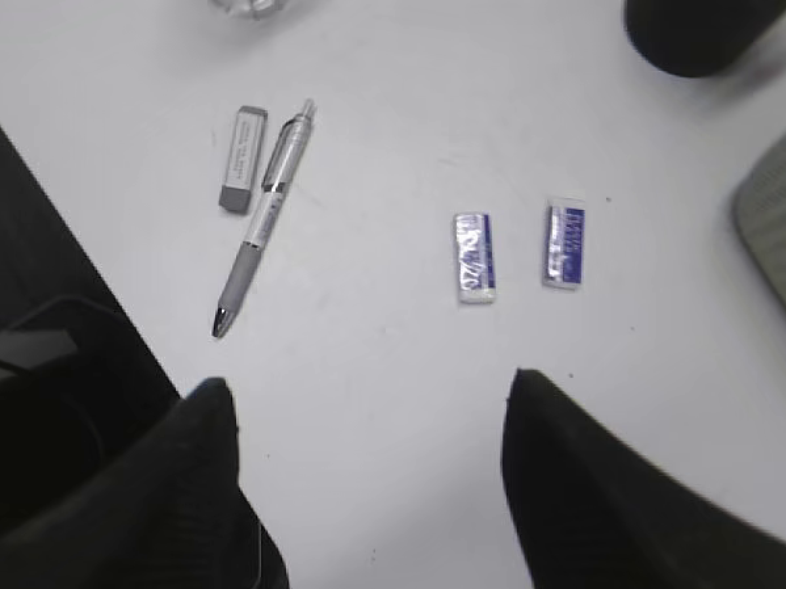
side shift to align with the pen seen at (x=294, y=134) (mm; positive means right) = -38
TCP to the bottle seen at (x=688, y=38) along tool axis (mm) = 281
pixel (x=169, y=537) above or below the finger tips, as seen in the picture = below
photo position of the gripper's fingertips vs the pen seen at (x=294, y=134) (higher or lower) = lower
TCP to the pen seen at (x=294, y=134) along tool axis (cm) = 27.2
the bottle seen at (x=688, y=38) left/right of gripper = right
